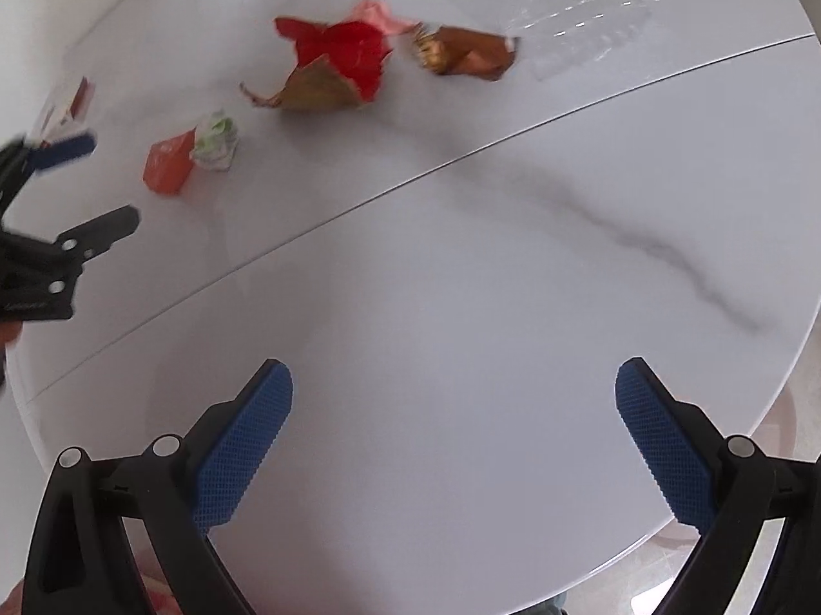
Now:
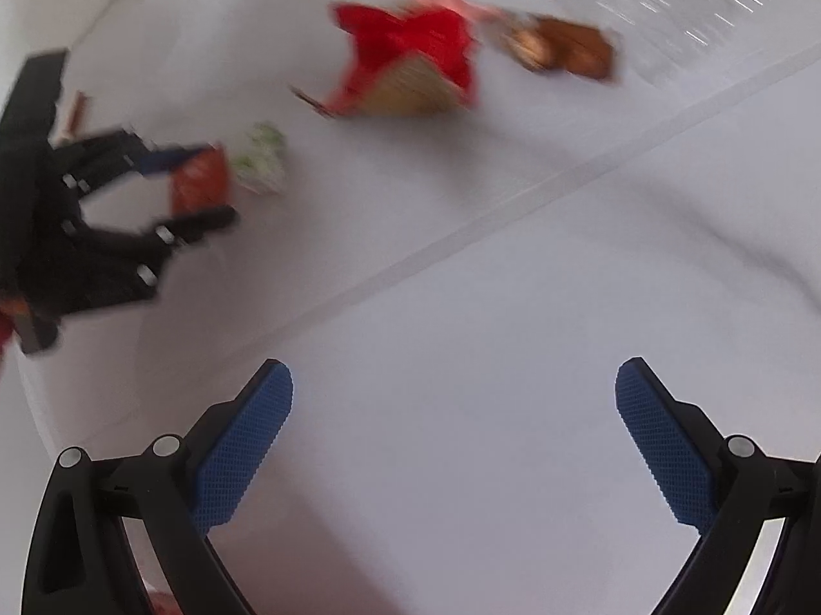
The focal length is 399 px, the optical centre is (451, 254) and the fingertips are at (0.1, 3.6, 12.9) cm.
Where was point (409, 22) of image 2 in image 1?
[325, 35]
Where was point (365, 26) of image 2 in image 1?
[298, 36]
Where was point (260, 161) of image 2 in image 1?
[212, 143]
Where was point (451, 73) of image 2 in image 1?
[356, 76]
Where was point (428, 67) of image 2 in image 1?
[326, 69]
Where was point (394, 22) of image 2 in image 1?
[316, 34]
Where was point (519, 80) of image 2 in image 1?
[425, 81]
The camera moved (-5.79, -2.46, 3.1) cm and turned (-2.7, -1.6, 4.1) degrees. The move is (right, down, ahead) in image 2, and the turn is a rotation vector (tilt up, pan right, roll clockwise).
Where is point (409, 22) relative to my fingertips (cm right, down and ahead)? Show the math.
Same point in image 1: (325, 35)
Lens distortion: too large to triangulate
Depth ≈ 18.9 cm
Right of the camera ≈ -2.3 cm
Down from the camera ≈ -12.5 cm
From the fingertips = (right, down, depth) − fingertips = (-2.3, -12.5, 18.9) − (0.1, 3.6, 12.9) = (-2.4, -16.1, 6.0) cm
If I closed now, would that point be between the fingertips? no
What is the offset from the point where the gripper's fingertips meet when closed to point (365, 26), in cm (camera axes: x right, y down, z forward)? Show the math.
Same point in image 1: (298, 36)
Lens distortion: too large to triangulate
Depth ≈ 18.8 cm
Right of the camera ≈ -4.7 cm
Down from the camera ≈ -12.4 cm
From the fingertips = (right, down, depth) − fingertips = (-4.7, -12.4, 18.8) − (0.1, 3.6, 12.9) = (-4.8, -16.0, 5.9) cm
If I closed now, would that point be between the fingertips? no
